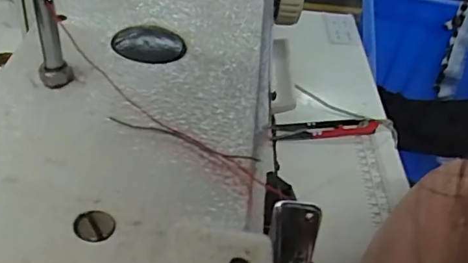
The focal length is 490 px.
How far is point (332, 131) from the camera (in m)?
0.448
